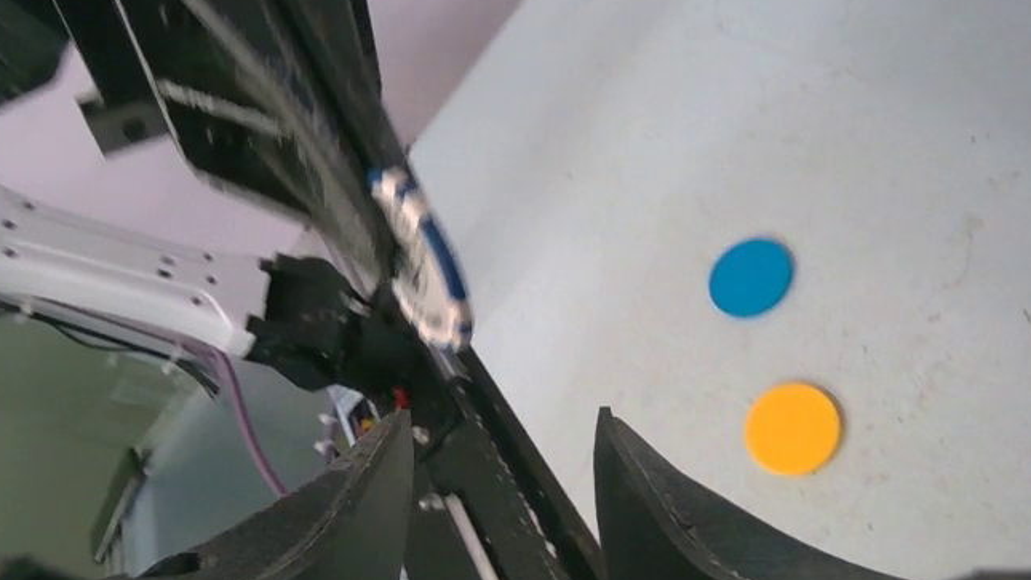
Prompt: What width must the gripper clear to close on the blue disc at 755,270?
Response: 51 millimeters.

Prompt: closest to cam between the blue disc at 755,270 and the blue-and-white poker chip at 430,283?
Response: The blue-and-white poker chip.

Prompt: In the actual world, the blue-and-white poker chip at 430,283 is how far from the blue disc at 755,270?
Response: 319 millimeters.

